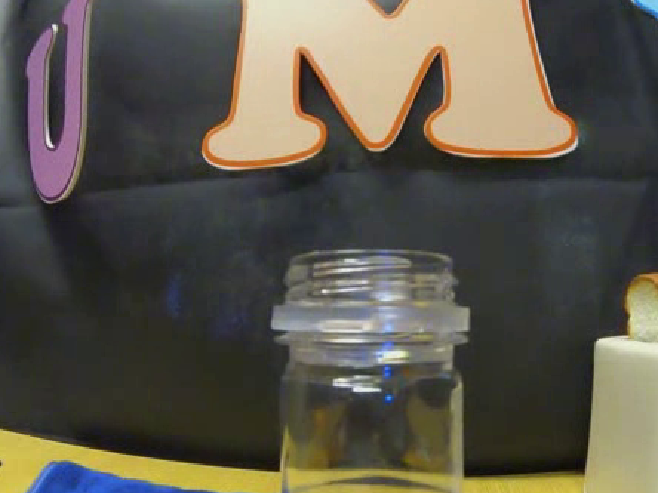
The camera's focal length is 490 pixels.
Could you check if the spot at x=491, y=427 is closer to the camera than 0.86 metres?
yes
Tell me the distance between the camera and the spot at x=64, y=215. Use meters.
0.534 metres
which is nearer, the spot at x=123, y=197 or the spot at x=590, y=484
the spot at x=590, y=484
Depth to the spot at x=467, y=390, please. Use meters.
0.414 metres
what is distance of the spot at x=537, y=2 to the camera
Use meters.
0.439 metres
